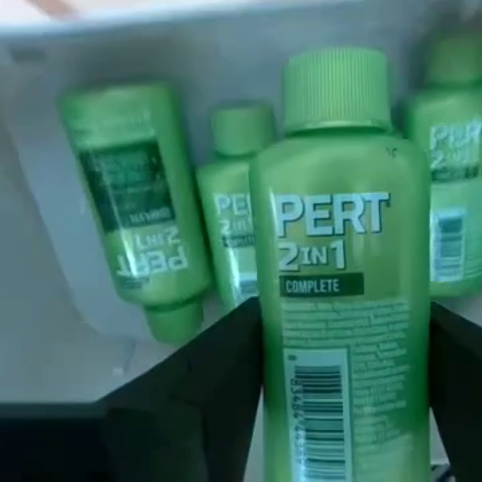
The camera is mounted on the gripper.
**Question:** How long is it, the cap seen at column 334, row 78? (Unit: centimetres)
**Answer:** 2.1 cm

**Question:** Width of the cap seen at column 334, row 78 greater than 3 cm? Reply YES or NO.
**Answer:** NO

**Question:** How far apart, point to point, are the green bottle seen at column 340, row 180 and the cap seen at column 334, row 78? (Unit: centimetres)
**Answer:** 2.0 cm

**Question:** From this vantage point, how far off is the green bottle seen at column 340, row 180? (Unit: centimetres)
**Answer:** 7.8 cm

